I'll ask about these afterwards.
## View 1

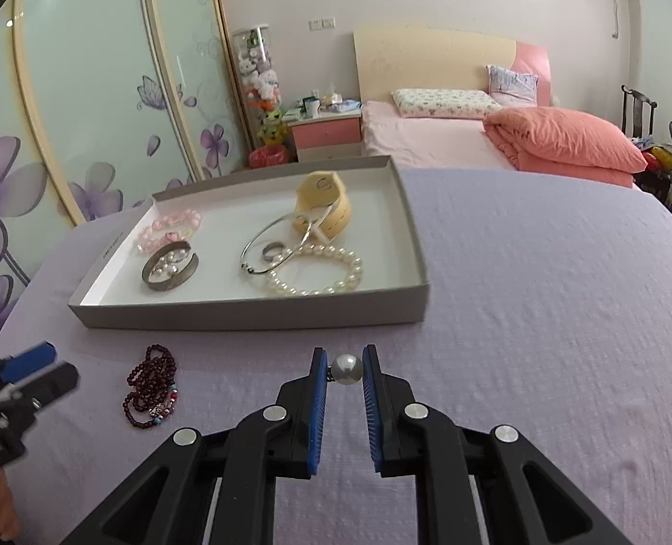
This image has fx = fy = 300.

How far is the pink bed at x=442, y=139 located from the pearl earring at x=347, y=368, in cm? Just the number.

137.3

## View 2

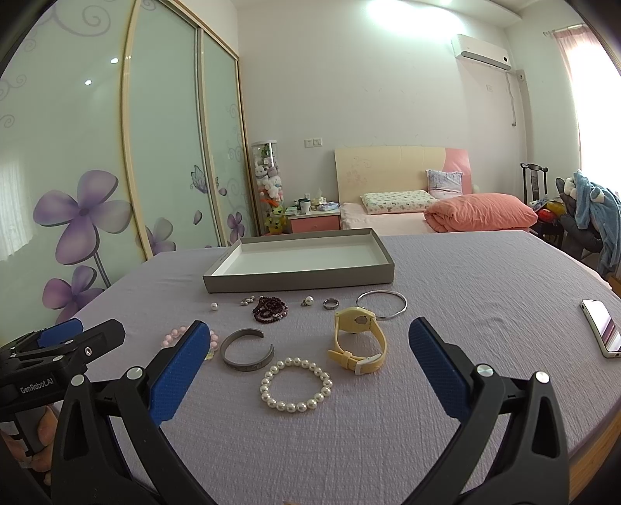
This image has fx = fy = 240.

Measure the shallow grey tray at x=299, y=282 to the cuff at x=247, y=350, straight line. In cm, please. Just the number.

14.8

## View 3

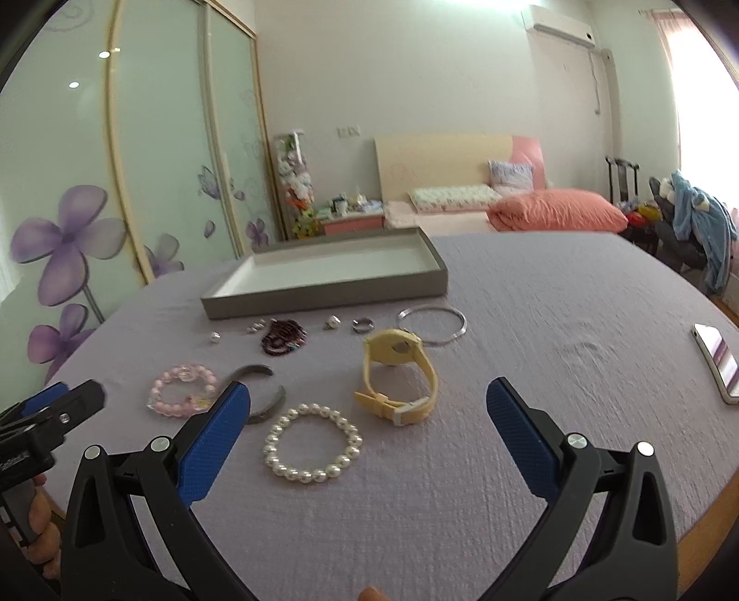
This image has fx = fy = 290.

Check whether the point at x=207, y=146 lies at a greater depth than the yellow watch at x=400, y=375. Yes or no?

yes

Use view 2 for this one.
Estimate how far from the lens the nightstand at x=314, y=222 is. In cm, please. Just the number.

215.4

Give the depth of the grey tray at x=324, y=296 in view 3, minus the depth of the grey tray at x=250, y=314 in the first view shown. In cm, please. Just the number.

15.3

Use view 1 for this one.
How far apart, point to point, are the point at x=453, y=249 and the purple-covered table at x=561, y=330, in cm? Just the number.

11.3

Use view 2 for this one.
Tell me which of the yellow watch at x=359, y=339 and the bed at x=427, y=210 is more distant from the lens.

bed

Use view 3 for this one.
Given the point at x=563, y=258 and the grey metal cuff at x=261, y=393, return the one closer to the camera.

grey metal cuff at x=261, y=393

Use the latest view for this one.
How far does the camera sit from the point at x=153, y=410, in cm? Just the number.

21.1

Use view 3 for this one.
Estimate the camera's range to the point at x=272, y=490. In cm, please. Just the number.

14.9

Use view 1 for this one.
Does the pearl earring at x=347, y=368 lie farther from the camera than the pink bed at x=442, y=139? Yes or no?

no

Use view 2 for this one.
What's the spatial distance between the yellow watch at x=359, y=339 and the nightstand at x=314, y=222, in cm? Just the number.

192.5

